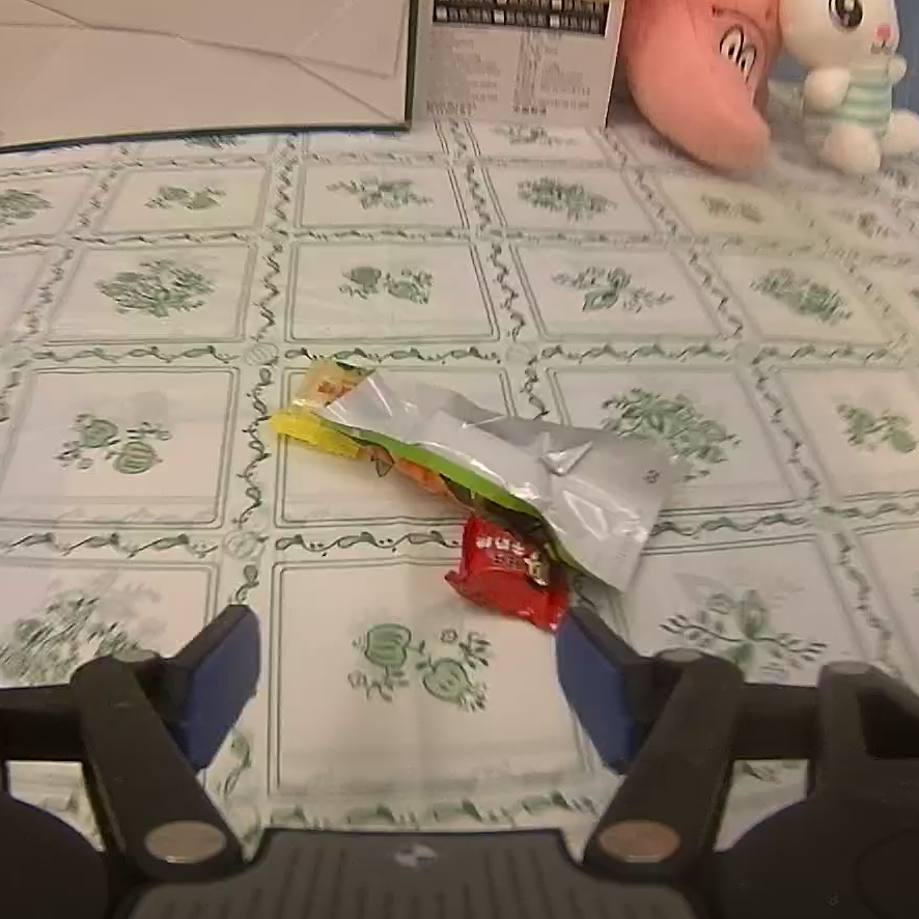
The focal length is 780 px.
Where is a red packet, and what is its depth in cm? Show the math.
Position in the image: (508, 569)
Edge pixels: (493, 612), (526, 542)
Apparent size = sqrt((526 - 493)^2 + (612 - 542)^2) = 77 px
Actual size ≈ 2.3 cm
Depth = focal length * actual size / apparent size = 780 * 2.3 / 77 = 23.3 cm
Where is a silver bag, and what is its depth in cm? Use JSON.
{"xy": [539, 467], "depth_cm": 23.9}
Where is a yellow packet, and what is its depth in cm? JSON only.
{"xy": [314, 433], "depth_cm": 26.8}
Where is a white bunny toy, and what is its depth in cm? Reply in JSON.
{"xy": [844, 37], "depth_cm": 42.0}
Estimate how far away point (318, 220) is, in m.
0.375
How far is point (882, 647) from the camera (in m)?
0.219
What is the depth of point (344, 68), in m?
0.428
